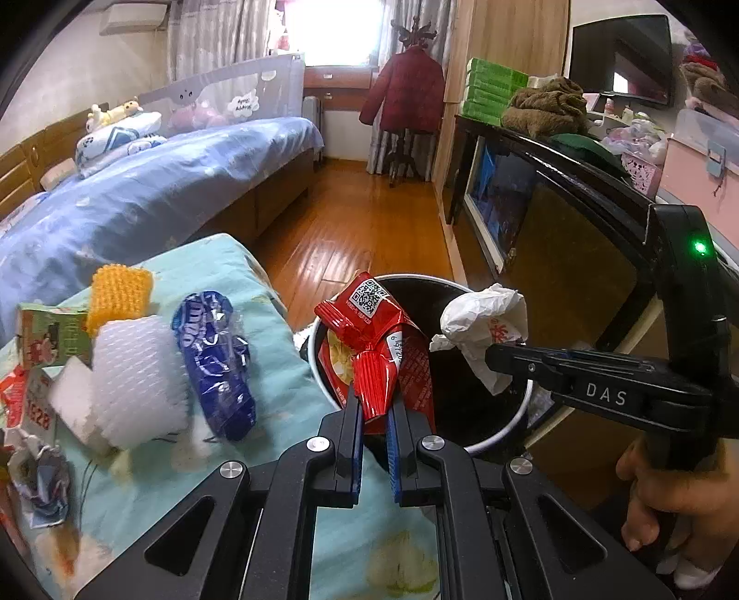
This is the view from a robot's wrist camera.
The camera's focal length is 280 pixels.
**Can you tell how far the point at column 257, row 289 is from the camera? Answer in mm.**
The depth is 207 mm.

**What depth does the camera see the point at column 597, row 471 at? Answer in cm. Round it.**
The point at column 597, row 471 sits about 31 cm away.

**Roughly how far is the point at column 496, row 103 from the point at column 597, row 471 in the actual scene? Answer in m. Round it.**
1.45 m or so.

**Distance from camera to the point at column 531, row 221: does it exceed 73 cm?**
No.

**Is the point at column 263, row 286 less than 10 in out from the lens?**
Yes.

